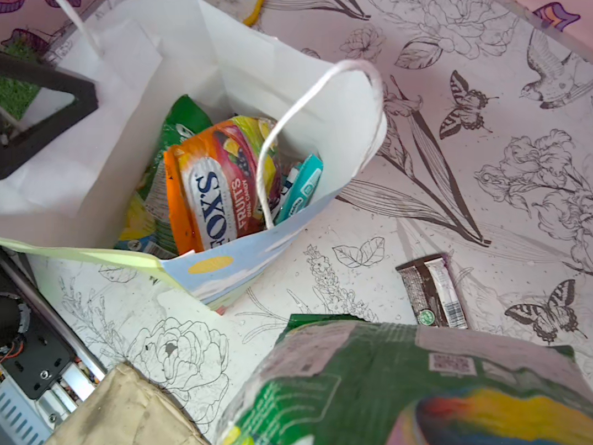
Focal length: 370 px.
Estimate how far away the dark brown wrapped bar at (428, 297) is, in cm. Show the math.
Physical span ≈ 5.4 cm
Edge pixels: (410, 304), (455, 288)
Span in the image = √((455 − 410)² + (304 − 288)²) = 48 px
Distance = focal length × physical span / span in the image = 370 × 5.4 / 48 = 41.6 cm
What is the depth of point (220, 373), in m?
0.459
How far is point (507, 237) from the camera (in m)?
0.466
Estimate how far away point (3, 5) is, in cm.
54.2
